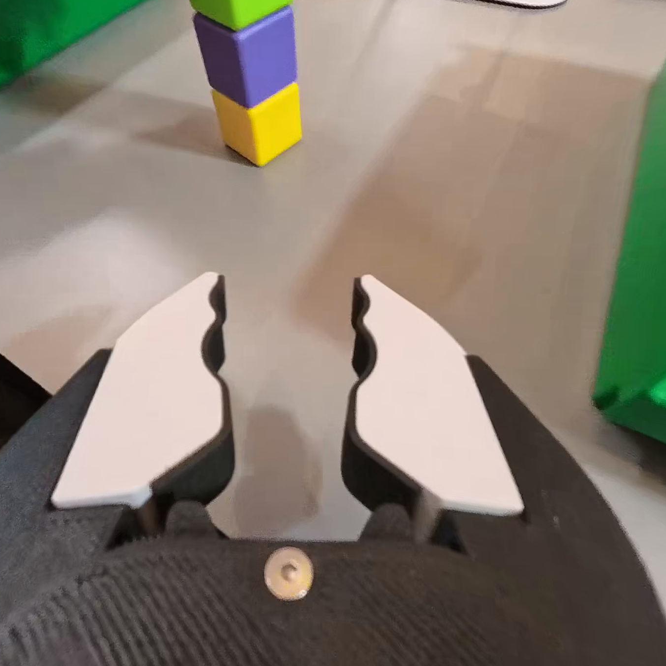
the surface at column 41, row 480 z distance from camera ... 2.4 inches
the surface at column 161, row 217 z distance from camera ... 9.4 inches
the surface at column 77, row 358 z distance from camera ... 7.7 inches
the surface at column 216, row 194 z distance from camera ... 9.7 inches
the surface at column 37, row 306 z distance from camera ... 8.2 inches
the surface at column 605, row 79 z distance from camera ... 11.8 inches
